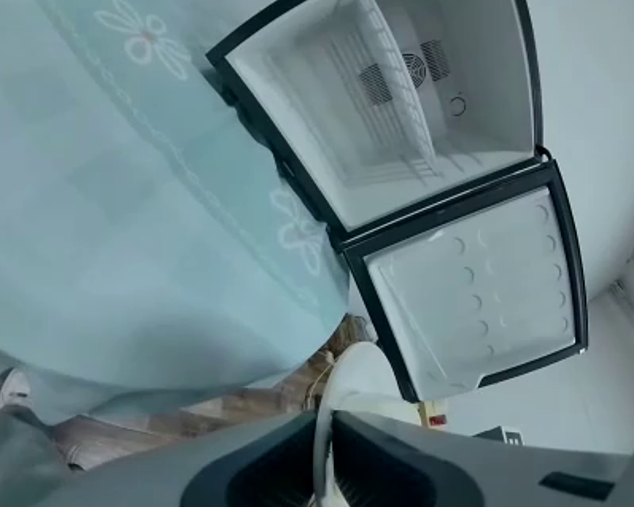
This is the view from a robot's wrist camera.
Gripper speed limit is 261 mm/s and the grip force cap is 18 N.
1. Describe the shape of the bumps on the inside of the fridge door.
Small and rounded
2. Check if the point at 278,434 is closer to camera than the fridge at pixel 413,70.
yes
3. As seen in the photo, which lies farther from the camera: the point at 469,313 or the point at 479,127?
point at 479,127
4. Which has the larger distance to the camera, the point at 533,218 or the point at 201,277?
point at 533,218
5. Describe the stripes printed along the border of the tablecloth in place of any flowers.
The tablecloth's border has white flowers on it, rather than stripes in place of flowers.
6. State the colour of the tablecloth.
The tablecloth is pale blue-green.
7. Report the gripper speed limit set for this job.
261 mm/s
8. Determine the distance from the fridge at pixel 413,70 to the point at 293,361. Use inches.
23.6
